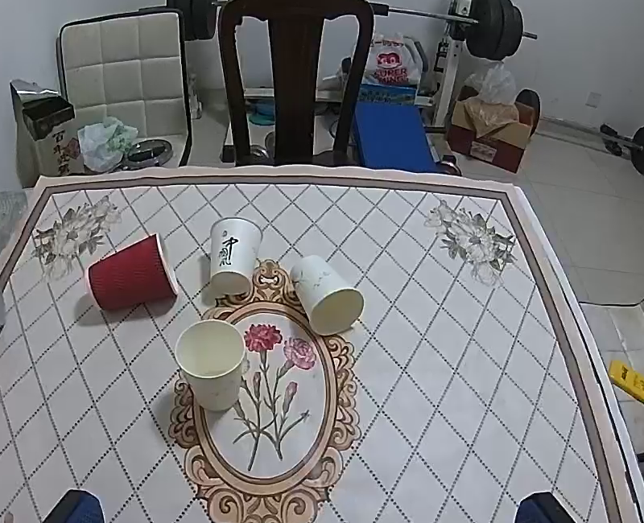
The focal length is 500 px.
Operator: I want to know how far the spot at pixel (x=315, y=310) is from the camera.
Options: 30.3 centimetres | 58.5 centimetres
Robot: 58.5 centimetres
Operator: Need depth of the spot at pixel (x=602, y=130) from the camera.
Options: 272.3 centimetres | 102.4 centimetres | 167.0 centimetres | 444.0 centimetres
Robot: 272.3 centimetres
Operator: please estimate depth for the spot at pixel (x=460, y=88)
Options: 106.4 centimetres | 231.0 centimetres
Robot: 231.0 centimetres
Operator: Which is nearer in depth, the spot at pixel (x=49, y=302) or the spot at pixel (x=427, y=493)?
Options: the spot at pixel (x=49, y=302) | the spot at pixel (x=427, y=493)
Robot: the spot at pixel (x=427, y=493)
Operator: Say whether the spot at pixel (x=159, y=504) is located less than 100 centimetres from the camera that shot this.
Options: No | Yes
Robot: Yes
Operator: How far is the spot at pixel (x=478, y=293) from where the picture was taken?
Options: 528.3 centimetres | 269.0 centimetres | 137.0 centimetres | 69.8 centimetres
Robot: 69.8 centimetres
